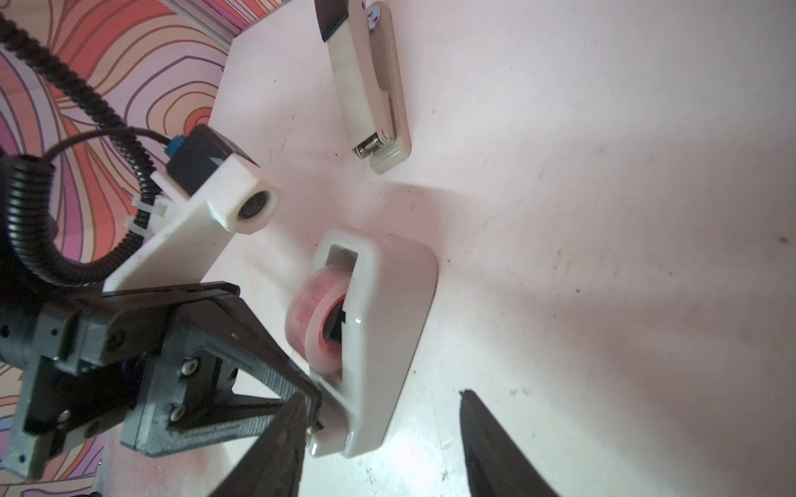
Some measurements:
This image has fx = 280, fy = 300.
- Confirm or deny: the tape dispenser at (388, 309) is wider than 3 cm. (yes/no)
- Yes.
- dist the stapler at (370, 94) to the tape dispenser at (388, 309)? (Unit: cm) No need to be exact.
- ~13 cm.
